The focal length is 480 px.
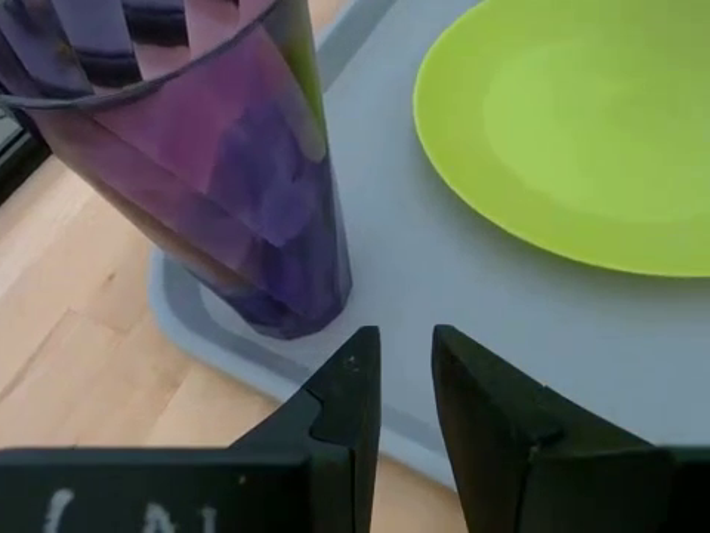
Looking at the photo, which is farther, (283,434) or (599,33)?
(599,33)

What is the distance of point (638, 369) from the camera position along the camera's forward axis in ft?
0.679

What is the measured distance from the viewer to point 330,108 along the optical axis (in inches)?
13.14

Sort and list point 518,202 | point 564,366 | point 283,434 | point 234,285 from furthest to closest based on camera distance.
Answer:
point 518,202, point 564,366, point 234,285, point 283,434

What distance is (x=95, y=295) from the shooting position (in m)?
0.284

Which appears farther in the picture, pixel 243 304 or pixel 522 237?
pixel 522 237

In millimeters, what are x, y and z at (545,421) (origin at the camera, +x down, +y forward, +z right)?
(21, 63, 26)

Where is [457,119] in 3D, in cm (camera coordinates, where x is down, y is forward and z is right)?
(-8.9, 28.8, 6.2)

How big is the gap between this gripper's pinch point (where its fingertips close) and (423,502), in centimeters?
11.7

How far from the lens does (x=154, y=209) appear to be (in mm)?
140

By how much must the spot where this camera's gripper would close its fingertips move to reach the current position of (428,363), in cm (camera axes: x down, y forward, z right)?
(2.6, 11.7, 2.3)

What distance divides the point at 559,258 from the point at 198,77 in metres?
0.197

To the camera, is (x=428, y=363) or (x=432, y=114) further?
(x=432, y=114)

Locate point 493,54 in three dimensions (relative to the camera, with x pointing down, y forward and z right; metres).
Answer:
(-0.140, 0.314, 0.091)

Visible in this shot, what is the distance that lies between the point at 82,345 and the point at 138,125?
0.202m

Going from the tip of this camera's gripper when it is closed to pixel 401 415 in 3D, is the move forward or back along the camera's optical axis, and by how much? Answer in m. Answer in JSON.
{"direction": "forward", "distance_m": 0.105}

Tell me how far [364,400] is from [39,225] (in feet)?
1.101

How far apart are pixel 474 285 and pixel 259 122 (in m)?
0.151

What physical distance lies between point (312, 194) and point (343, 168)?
0.141 m

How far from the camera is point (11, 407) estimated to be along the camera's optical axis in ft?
0.833

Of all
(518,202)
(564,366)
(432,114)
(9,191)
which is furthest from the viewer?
(9,191)

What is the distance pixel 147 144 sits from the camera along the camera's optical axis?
11.6 centimetres

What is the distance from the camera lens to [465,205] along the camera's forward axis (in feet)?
0.887

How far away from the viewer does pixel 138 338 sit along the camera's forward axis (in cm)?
26.2

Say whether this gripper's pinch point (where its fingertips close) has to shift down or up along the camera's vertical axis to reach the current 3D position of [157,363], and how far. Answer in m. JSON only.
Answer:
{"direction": "down", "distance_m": 0.031}

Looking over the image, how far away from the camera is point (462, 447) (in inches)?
3.29
